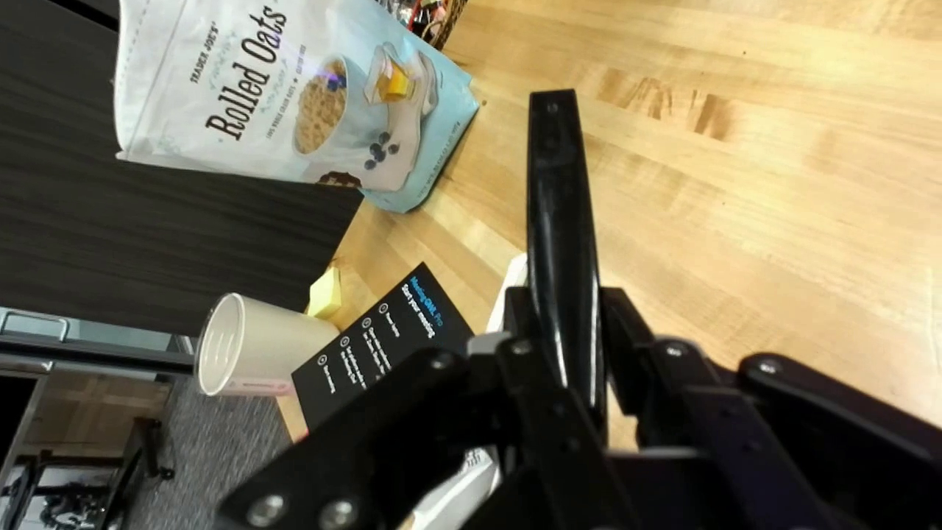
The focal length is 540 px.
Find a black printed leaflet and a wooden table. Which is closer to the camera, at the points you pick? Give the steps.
Black printed leaflet: at (390, 339), depth ≈ 48.9 cm
Wooden table: at (773, 220), depth ≈ 30.4 cm
Depths: 30.4 < 48.9
Closer: wooden table
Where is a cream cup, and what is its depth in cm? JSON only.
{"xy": [276, 349], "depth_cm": 52.2}
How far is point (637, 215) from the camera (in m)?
0.367
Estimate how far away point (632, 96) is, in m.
0.396
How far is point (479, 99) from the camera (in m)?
0.529
